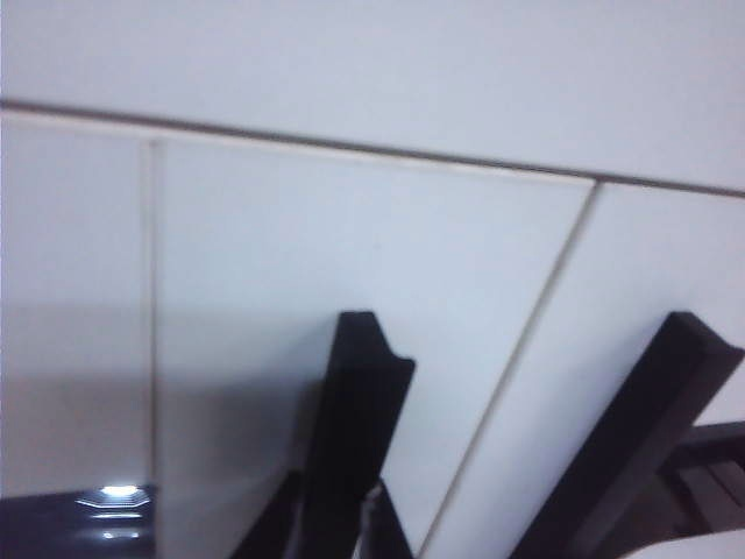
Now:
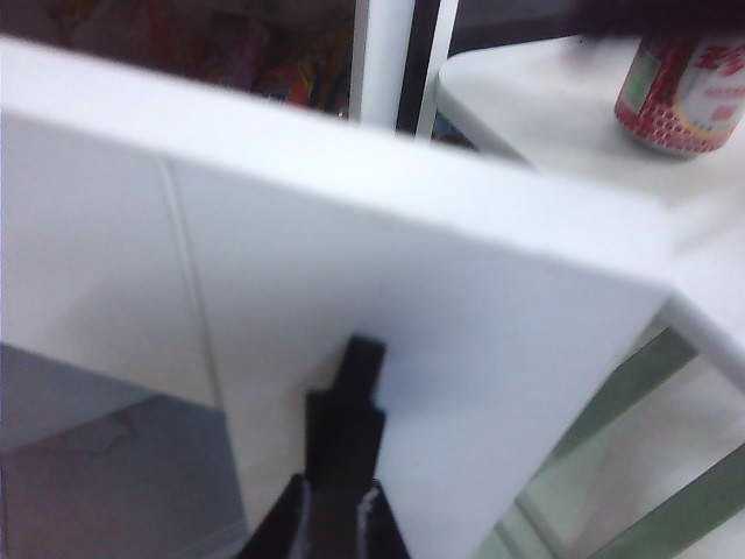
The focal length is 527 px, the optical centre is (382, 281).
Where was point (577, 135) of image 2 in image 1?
out of view
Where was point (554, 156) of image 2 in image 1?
out of view
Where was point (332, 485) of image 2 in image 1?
moved
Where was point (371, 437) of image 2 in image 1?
moved
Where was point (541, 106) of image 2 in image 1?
out of view
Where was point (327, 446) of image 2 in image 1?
moved
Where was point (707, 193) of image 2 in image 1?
out of view
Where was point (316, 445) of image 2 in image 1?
moved
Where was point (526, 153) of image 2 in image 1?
out of view
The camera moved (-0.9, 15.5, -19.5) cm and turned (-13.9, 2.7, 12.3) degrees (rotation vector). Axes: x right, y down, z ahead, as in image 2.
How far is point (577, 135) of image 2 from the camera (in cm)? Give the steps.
Match in image 1: out of view, so can't triangulate
Depth by eye ≈ 34.4 cm
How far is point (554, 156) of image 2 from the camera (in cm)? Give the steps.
Match in image 1: out of view, so can't triangulate
Depth by eye ≈ 32.4 cm
